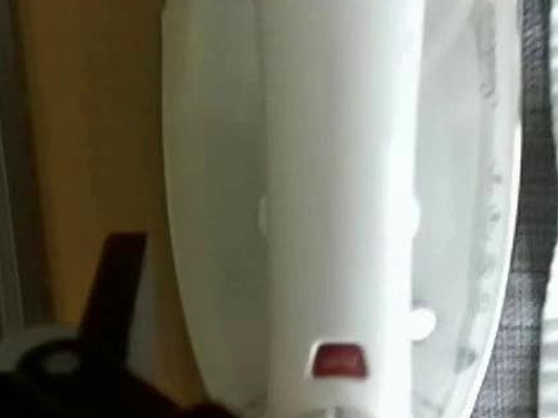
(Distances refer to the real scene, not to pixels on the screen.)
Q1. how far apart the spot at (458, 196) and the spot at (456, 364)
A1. 5.3 cm

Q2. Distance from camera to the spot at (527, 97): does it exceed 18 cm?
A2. yes

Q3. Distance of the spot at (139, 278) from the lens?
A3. 13.7 cm

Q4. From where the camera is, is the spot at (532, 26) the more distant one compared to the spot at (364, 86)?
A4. yes

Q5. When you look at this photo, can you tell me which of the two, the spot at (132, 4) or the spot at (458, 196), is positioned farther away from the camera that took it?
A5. the spot at (132, 4)

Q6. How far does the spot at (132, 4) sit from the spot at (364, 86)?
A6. 15.4 cm

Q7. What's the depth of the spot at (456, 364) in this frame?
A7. 29.5 cm

